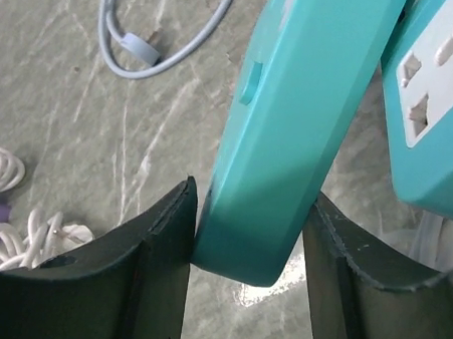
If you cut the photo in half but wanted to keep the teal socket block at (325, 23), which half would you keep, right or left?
right

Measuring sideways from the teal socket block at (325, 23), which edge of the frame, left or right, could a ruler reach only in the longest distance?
left

